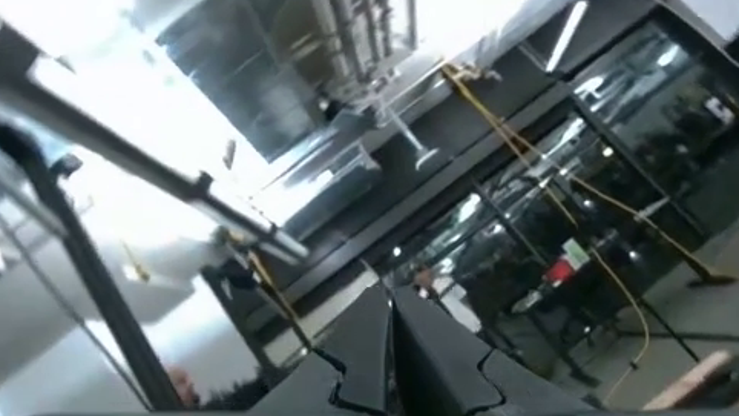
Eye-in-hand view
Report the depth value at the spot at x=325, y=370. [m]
~0.07 meters.

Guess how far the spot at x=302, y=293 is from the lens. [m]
~4.40 meters.

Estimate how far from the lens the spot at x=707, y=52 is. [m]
~4.63 meters.

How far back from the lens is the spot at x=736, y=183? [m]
~4.21 meters.

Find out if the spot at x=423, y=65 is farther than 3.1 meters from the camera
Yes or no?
Yes.

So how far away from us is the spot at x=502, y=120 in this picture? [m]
~4.66 meters.

